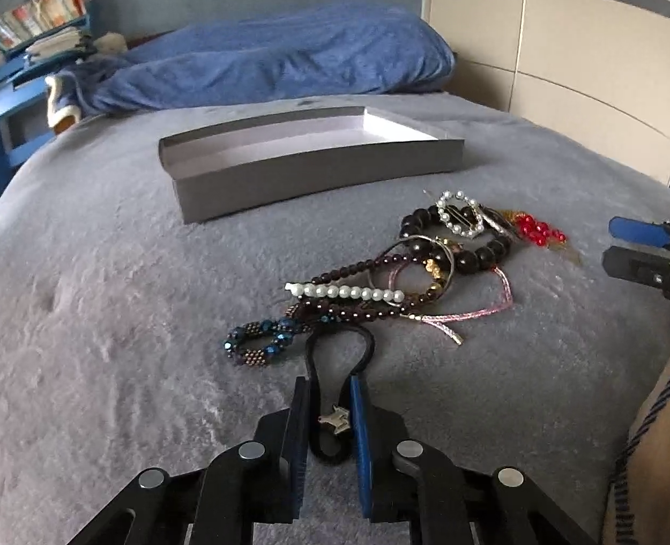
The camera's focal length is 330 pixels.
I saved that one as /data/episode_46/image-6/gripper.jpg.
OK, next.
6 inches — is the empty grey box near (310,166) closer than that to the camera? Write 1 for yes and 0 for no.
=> 0
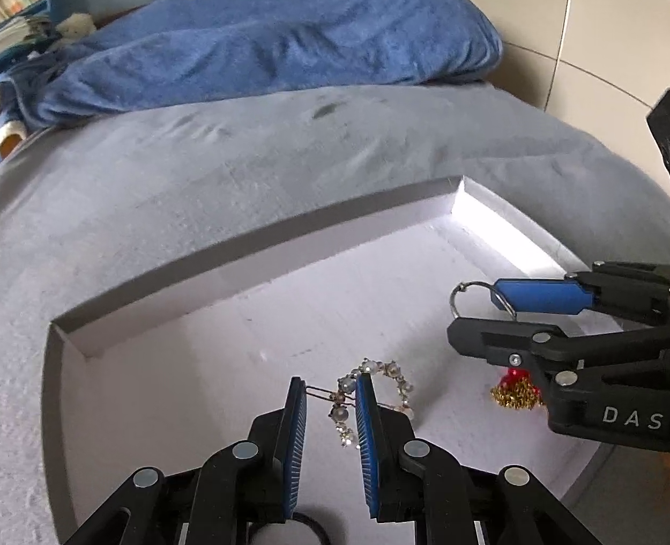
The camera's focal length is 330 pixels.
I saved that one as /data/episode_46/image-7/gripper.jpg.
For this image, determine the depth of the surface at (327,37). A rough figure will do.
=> ~27 inches
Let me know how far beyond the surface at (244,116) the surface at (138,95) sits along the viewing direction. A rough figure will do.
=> ~4 inches
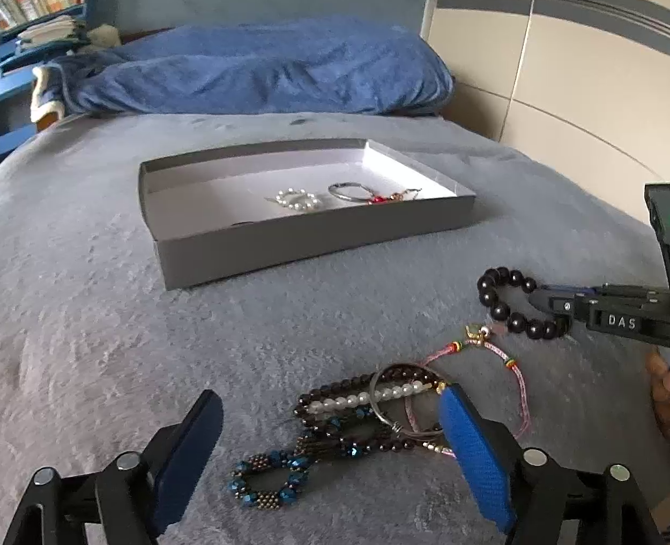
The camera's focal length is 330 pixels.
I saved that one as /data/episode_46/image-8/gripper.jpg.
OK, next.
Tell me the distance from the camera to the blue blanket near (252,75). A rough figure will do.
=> ~34 inches
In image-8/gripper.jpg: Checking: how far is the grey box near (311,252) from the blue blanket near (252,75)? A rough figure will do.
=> ~35 inches
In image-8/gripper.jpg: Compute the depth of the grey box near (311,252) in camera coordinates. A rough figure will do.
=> ~9 inches
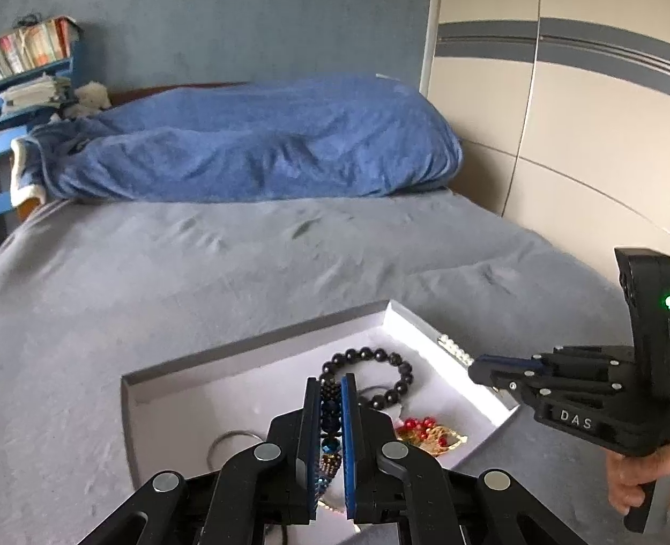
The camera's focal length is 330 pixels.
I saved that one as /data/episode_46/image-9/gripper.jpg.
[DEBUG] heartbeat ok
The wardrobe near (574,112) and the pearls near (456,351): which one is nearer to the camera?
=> The pearls
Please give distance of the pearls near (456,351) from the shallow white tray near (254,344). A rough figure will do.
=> ~8 inches
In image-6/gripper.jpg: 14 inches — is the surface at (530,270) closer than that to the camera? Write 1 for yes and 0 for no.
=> 1
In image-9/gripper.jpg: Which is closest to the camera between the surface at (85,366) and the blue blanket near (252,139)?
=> The surface at (85,366)
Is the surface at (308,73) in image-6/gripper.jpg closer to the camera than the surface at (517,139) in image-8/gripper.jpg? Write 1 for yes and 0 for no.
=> 1
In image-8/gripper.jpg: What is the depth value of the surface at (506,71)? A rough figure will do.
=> ~51 inches
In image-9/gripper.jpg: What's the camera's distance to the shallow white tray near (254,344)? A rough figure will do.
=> ~11 inches
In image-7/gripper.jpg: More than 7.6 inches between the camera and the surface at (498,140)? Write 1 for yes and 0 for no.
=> 1
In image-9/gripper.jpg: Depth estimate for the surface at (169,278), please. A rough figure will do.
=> ~17 inches
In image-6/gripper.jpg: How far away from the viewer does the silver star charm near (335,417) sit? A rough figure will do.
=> ~4 inches
